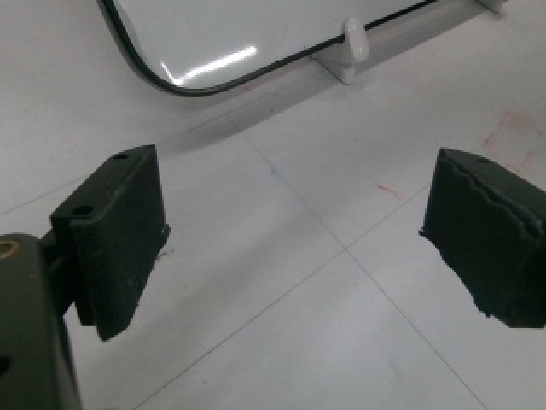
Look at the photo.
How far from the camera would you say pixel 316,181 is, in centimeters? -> 18.0 cm
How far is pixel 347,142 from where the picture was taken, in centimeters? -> 19.6 cm
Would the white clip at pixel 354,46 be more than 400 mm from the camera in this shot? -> no
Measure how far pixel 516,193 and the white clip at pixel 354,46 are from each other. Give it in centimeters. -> 14.3 cm
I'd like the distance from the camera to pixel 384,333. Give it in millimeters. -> 147 mm
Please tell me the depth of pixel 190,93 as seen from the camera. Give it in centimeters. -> 15.7 cm
